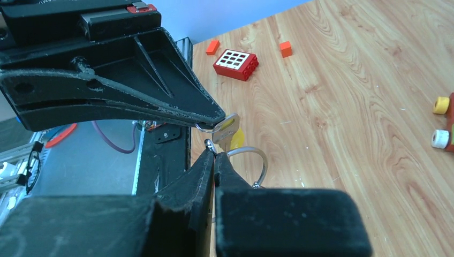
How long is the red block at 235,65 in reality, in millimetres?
105 mm

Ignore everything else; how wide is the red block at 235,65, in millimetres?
71 mm

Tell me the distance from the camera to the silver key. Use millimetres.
165 mm

